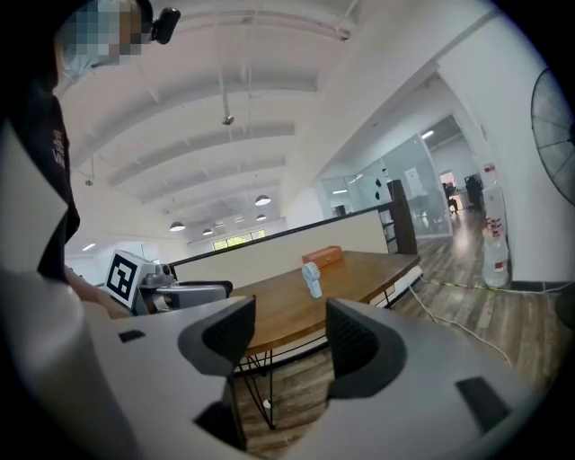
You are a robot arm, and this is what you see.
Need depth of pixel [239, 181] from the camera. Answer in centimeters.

Roughly 482.2 centimeters.

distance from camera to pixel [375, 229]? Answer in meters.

Roughly 1.163 meters.

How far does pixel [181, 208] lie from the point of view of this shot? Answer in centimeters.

Roughly 465.8 centimeters.

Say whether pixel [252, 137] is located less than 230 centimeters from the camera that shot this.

No.

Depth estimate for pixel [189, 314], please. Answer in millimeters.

Roughly 61 millimeters.

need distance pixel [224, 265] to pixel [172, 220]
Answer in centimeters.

Roughly 591.9 centimeters.

